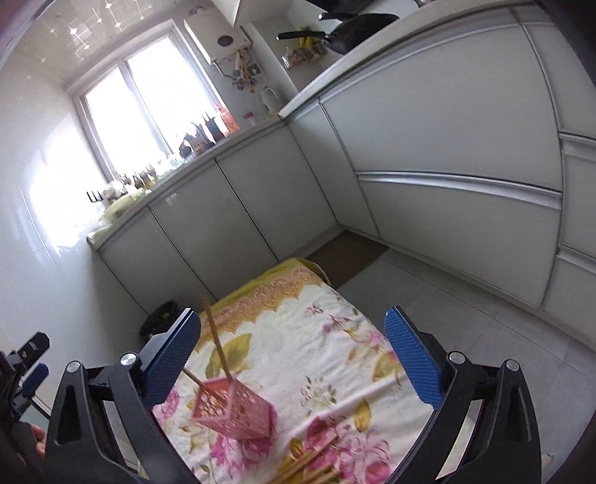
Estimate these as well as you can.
- Which has the larger distance to the camera, pixel 253,400 or pixel 471,253?
= pixel 471,253
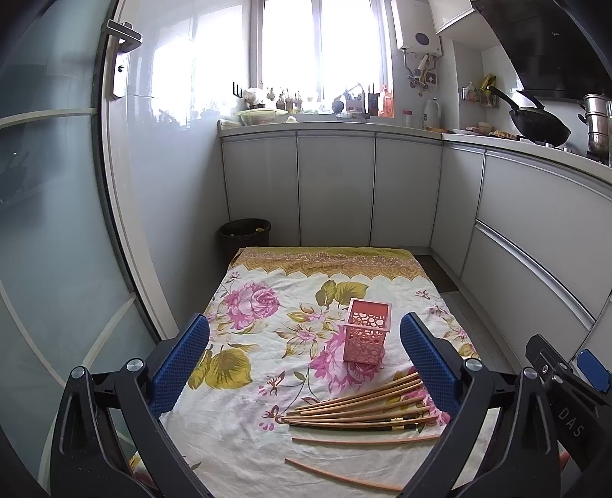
- Which has the larger distance to the camera, pixel 305,360 or the pink holder at pixel 367,329?
= pixel 305,360
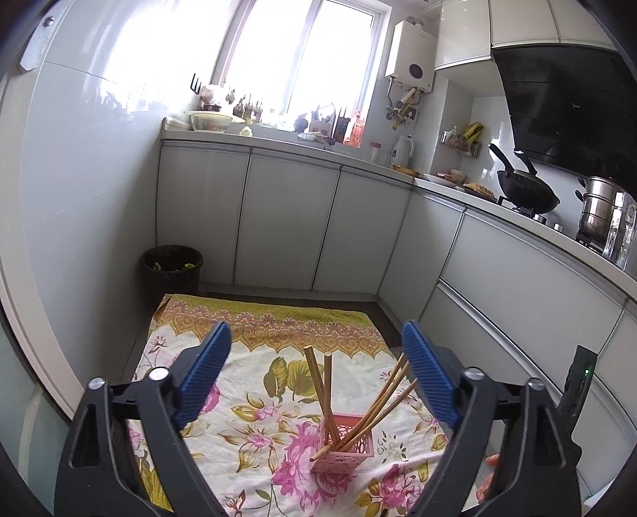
- Which has the larger distance to the camera, the pink perforated holder at pixel 345,446 or the floral cloth at pixel 255,401?
= floral cloth
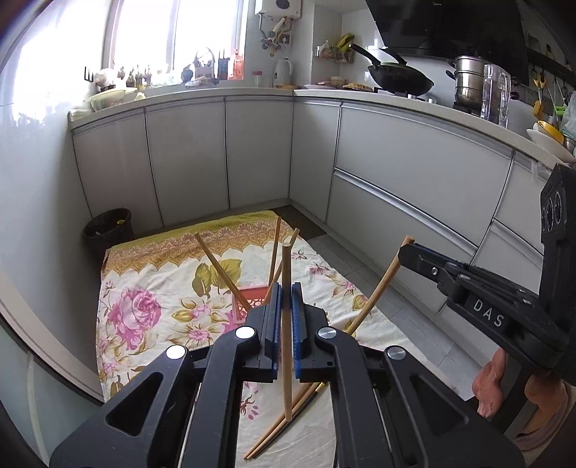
- Which has the larger distance to the camera, the grey cabinets at pixel 187,162 or the pink perforated holder at pixel 248,298?
= grey cabinets
